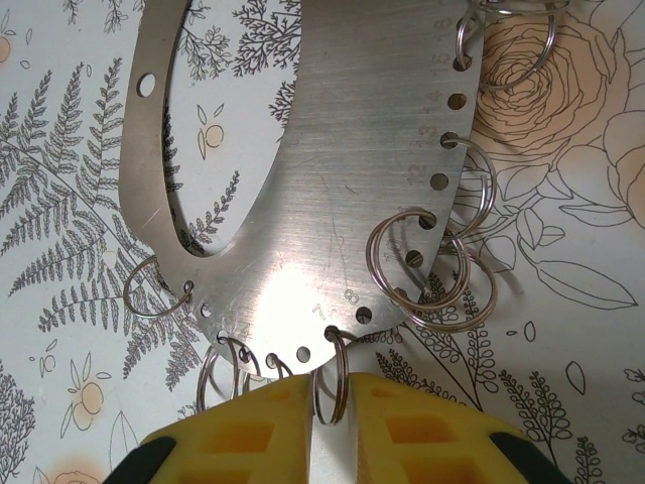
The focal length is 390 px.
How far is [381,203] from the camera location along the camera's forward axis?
0.100 meters

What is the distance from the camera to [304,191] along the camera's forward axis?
10.9cm

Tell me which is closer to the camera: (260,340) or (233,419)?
(233,419)

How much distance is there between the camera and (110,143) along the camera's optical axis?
143 mm

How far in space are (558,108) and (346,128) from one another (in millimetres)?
52

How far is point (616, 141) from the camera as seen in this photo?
0.289ft

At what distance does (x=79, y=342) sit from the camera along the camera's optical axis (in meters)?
0.140

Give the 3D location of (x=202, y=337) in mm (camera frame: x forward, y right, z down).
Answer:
(122, -38, 30)

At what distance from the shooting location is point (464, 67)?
0.313 feet

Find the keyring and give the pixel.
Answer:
(375, 256)

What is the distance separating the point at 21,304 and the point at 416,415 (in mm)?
159

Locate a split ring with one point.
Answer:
(333, 368)

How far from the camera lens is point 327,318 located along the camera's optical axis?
0.334ft

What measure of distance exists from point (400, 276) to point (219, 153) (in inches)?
2.77

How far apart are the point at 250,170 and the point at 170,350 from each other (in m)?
0.063

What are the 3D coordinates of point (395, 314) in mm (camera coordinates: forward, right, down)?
(96, 17, 18)

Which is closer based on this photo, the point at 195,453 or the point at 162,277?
the point at 195,453

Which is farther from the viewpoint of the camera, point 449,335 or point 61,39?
point 61,39

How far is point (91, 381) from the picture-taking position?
0.137 m
